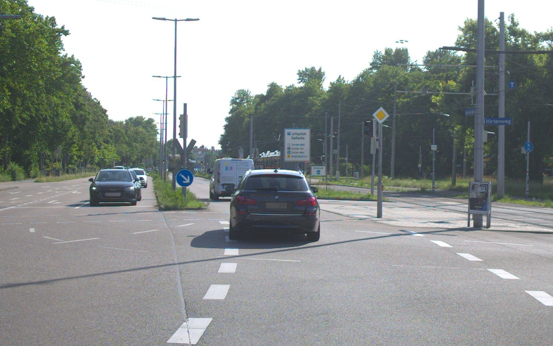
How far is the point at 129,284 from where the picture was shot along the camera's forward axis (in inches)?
526

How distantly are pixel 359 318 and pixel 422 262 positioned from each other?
6879 mm

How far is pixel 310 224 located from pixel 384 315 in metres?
8.75

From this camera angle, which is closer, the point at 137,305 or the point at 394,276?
the point at 137,305

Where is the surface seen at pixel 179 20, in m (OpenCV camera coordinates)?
(-4.75, -7.41, 49.79)

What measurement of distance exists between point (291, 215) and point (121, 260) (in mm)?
3944

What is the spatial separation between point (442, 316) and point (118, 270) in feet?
19.9

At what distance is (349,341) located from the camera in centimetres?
927

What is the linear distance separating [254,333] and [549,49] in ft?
237

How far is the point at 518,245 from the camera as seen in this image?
22.7 meters

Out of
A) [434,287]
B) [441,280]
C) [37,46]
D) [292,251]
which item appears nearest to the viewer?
[434,287]

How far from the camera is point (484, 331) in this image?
32.7ft

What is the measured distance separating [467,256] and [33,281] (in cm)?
845

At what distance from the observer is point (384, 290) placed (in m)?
13.3

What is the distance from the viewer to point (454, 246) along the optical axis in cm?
2086

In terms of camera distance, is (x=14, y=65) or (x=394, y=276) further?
(x=14, y=65)

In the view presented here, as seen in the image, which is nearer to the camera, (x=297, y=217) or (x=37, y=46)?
(x=297, y=217)

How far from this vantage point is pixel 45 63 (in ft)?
237

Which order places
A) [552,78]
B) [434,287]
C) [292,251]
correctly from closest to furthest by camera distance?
[434,287]
[292,251]
[552,78]

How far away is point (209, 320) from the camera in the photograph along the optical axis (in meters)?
10.3

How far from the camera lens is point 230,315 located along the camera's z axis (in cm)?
1074

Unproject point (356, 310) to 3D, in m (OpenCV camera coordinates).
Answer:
(0.89, 1.52, 11.28)

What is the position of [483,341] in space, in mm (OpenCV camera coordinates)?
(1933, 1562, 9491)
